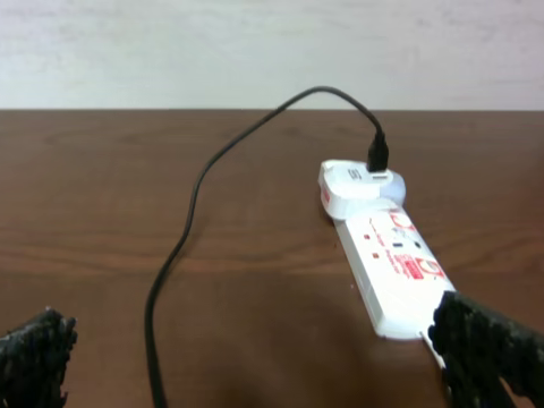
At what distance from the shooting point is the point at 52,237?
0.325 m

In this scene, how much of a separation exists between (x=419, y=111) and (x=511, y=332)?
1.975ft

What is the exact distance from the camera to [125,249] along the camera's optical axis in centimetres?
31.9

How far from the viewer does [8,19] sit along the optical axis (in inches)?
18.73

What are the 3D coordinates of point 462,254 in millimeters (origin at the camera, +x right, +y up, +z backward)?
(170, -45, -346)

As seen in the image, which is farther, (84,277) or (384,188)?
(384,188)

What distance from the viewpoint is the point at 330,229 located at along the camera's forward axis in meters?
0.362

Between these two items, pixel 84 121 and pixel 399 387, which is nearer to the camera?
pixel 399 387

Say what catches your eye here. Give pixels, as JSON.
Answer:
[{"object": "thin black charger cable", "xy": [150, 319]}]

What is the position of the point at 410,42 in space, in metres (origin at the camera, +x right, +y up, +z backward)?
(0.202, 0.237, -0.556)

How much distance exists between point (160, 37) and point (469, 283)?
48.4 centimetres

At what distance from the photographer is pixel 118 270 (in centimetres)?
30.0

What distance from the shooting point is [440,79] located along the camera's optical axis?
59.6 cm

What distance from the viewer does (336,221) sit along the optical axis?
358 millimetres

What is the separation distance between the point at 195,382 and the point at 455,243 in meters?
0.265

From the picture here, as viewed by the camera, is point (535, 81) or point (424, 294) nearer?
point (424, 294)

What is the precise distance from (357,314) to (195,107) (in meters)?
0.423

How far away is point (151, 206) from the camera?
372 mm
